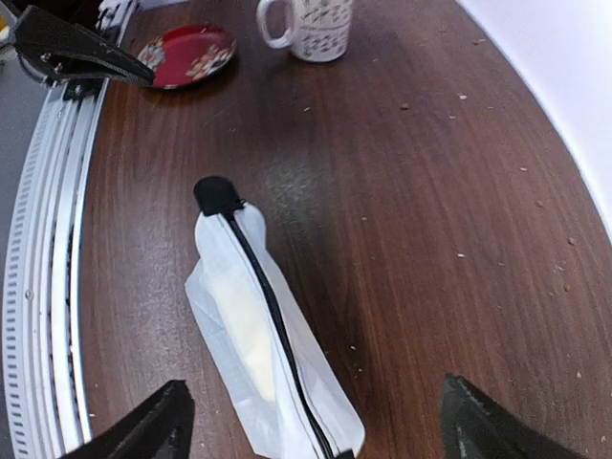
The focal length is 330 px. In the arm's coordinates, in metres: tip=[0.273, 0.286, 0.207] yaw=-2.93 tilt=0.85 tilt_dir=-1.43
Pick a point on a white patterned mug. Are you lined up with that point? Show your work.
White patterned mug: at (316, 23)
Going straight down, the gripper lands at: (304, 387)
Gap right in the picture ≈ 0.016 m
Gap up in the picture ≈ 0.399 m
Picture right, in the arm's axes = (cos(yaw), sin(yaw)) = (cos(-2.93), sin(-2.93)) = (-0.978, -0.210)
Picture up, in the arm's axes = (-sin(yaw), cos(yaw)) = (0.210, -0.978)
Move = gap right · picture right + gap up · picture up = 0.016 · (-0.978, -0.210) + 0.399 · (0.210, -0.978) = (0.068, -0.394) m
Goal = tip + move = (0.273, 0.286) + (0.068, -0.394) = (0.341, -0.108) m
Distance to move = √(0.068² + (-0.394)²) = 0.400 m
Lined up (within 0.02 m)? 0.400 ≥ 0.02, so no
